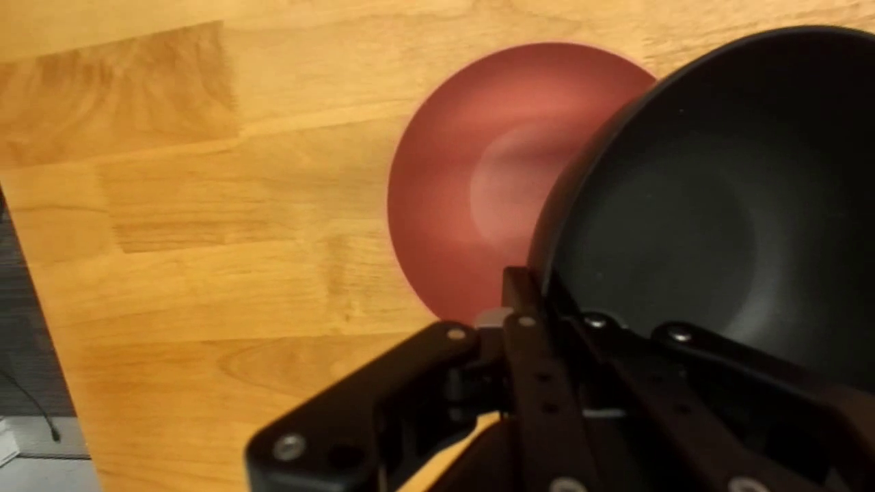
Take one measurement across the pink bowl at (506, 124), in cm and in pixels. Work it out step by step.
Actual size: about 15.3 cm
Edges: (408, 279), (572, 44)
Size in the image = sqrt((572 - 408)^2 + (279 - 44)^2) = 287 px
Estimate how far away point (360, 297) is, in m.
0.373
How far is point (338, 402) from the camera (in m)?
0.096
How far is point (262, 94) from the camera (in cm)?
34.7
